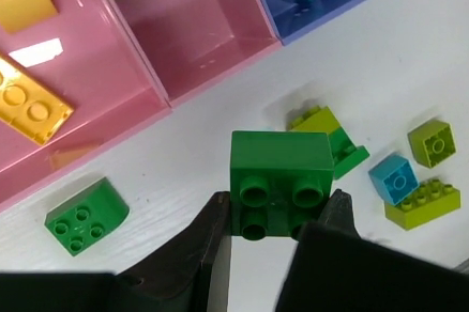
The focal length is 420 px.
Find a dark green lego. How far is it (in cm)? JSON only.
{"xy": [281, 170], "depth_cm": 12.9}
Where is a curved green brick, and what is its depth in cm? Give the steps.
Position in the image: (433, 145)
Endpoints: (413, 154), (451, 132)
Span in the image = √((451 − 413)² + (154 − 132)²) = 44 px
Real span ≈ 3.9 cm
Distance from the camera = focal length × real span ÷ span in the image = 420 × 3.9 ÷ 44 = 37.2 cm
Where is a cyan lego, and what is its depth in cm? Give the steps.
Position in the image: (394, 180)
Endpoints: (381, 161), (407, 195)
Span in the image = √((407 − 381)² + (195 − 161)²) = 43 px
Real span ≈ 3.9 cm
Distance from the camera = focal length × real span ÷ span in the image = 420 × 3.9 ÷ 43 = 38.1 cm
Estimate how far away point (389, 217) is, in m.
0.403
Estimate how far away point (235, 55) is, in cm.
26.1
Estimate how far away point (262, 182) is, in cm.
13.0
